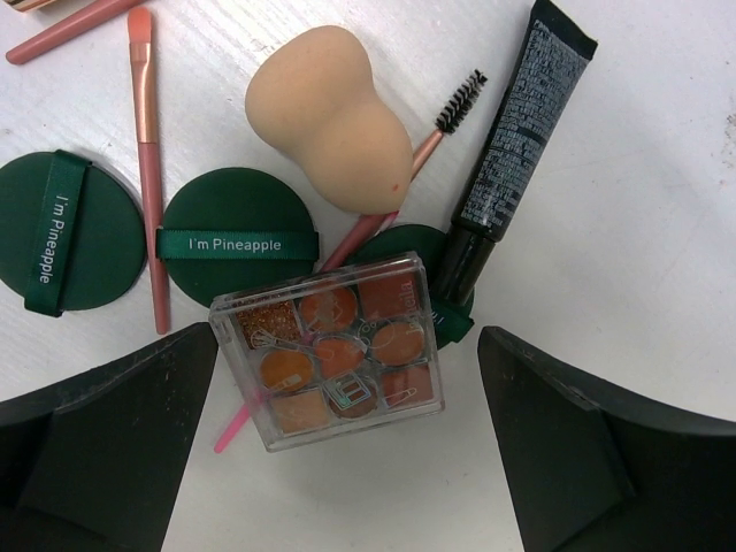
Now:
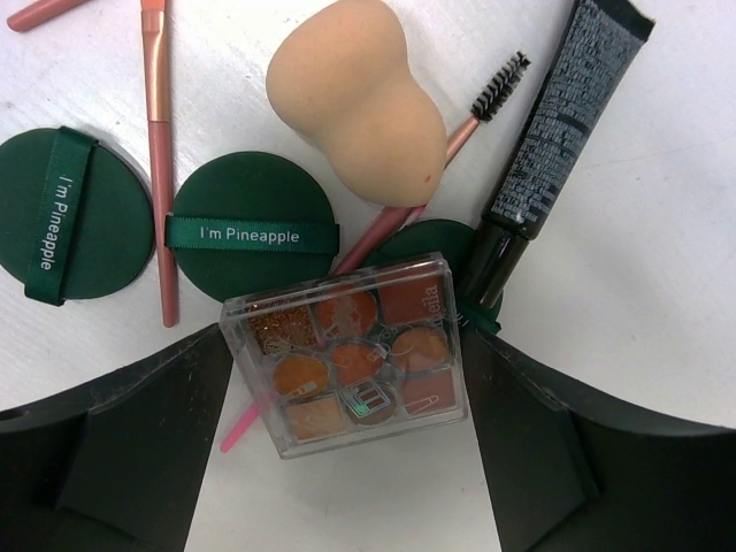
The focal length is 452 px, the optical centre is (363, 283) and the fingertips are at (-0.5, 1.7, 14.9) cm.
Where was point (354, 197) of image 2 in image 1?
[331, 206]
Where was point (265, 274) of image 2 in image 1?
[250, 280]
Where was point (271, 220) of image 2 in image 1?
[255, 230]
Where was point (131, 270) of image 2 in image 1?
[125, 282]
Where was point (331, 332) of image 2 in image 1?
[313, 327]
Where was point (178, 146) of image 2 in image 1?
[166, 165]
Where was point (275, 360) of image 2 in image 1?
[261, 353]
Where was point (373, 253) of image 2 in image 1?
[350, 257]
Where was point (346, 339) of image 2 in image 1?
[328, 334]
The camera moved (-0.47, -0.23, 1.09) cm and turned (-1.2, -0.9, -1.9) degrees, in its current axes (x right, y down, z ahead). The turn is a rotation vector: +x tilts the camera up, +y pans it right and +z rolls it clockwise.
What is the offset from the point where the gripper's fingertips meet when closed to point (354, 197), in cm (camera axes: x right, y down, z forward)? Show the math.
In image 1: (331, 206)
Lens distortion: small, but the shift is too small to rely on once the turn is undone
Depth by eye ≈ 14.4 cm
Right of the camera = (x - centre x) * depth / focal length = (354 - 363) * 14.4 / 452 = -0.3 cm
Down from the camera = (y - centre y) * depth / focal length = (197 - 283) * 14.4 / 452 = -2.7 cm
Offset = (right, down, depth) - fingertips = (-0.3, -2.7, 14.4) - (-0.5, 1.7, 14.9) = (0.2, -4.4, -0.5) cm
If I closed now, would that point be between the fingertips? no
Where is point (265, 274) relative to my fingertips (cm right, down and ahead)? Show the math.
In image 1: (250, 280)
Lens distortion: small
Corrected for the turn = (250, 280) rotated by (1.2, 0.9, 1.9) degrees = (258, 267)
Parallax in x = 258 - 265 = -7 px, too small to triangulate
Depth by eye ≈ 14.4 cm
Right of the camera = (x - centre x) * depth / focal length = (265 - 363) * 14.4 / 452 = -3.1 cm
Down from the camera = (y - centre y) * depth / focal length = (274 - 283) * 14.4 / 452 = -0.3 cm
Offset = (right, down, depth) - fingertips = (-3.1, -0.3, 14.4) - (-0.5, 1.7, 14.9) = (-2.6, -2.0, -0.5) cm
If I closed now, would that point be between the fingertips? maybe
